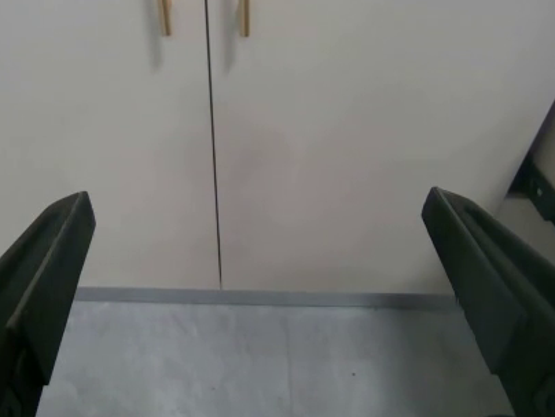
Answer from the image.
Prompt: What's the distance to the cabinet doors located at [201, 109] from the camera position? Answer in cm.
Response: About 55.1 cm from the camera.

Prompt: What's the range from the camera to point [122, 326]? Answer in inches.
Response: It's 32.4 in away.

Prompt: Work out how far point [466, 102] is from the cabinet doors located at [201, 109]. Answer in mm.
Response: About 325 mm.

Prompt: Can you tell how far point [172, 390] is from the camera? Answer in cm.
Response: About 73.7 cm.

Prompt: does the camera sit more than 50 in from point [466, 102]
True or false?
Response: False.

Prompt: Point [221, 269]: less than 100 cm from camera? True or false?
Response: True.

